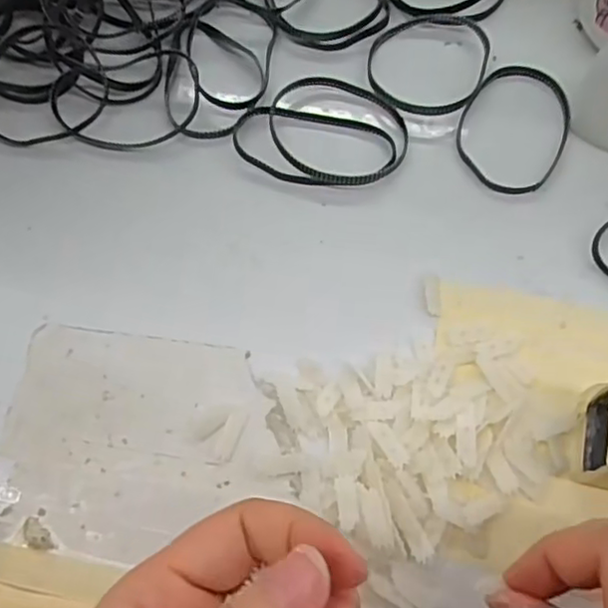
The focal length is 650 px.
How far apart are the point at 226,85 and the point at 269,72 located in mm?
22

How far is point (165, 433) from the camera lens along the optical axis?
250mm

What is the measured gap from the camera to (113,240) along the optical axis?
287 millimetres

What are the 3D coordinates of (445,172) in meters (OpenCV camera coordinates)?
(0.063, -0.058, 0.288)

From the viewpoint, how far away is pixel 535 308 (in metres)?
0.265

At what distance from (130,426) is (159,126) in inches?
5.54

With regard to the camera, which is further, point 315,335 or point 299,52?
point 299,52

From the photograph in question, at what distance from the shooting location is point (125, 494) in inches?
9.54

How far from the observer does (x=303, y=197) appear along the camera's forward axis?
28.8 centimetres

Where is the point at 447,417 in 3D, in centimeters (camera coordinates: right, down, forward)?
(5.3, 4.2, 24.1)

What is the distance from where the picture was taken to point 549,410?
246 mm

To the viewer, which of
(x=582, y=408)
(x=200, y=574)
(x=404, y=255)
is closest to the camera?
(x=200, y=574)

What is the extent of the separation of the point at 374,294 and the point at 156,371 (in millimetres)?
94

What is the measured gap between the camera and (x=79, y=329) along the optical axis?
0.881 ft

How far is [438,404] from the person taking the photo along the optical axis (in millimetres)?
242

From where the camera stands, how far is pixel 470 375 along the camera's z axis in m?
0.250

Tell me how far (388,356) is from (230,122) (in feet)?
0.431

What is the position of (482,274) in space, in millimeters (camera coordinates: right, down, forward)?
(75, -12, 271)

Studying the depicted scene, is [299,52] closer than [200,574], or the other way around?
[200,574]

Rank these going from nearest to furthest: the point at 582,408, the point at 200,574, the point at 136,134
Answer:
the point at 200,574 → the point at 582,408 → the point at 136,134

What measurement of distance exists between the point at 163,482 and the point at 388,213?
0.475 ft

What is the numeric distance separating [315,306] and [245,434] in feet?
0.196

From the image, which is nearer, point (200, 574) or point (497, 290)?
point (200, 574)
